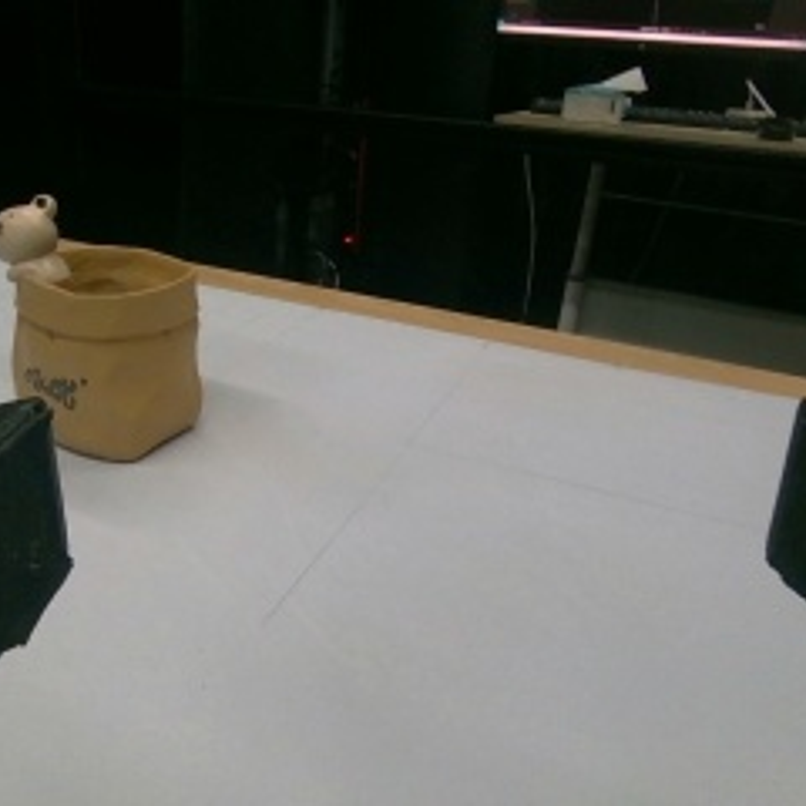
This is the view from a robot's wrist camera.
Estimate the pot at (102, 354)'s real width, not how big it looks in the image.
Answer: About 7.7 cm across.
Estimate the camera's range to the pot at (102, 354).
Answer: I'd estimate 29.7 cm.
